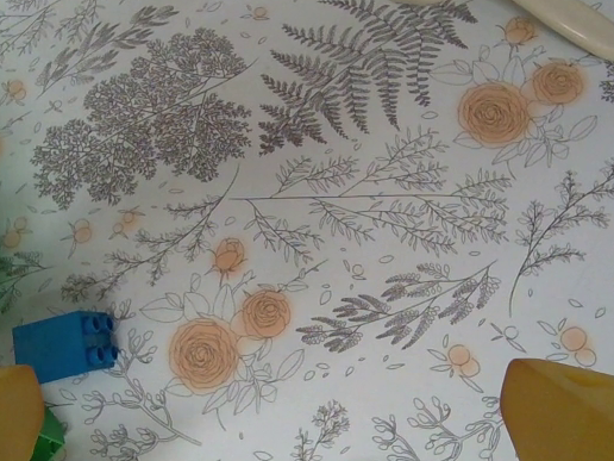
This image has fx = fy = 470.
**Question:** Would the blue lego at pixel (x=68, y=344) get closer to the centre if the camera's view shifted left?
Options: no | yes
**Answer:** yes

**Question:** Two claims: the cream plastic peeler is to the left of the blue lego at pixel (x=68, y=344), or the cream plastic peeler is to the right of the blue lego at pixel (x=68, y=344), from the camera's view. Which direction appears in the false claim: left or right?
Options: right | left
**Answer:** left

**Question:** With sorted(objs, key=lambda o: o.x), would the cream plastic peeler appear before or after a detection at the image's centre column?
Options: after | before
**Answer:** after

